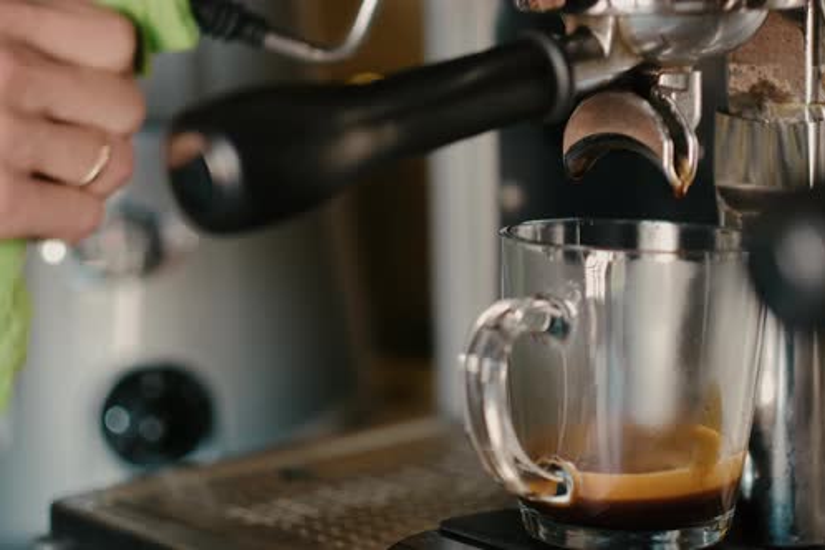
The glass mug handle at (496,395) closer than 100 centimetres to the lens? Yep
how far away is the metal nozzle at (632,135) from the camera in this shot Roughly 69.9 centimetres
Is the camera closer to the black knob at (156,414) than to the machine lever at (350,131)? Nope
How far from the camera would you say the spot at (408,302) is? Roughly 143.0 centimetres
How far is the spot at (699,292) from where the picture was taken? Roughly 70.1 centimetres
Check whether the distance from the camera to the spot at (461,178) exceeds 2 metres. Nope
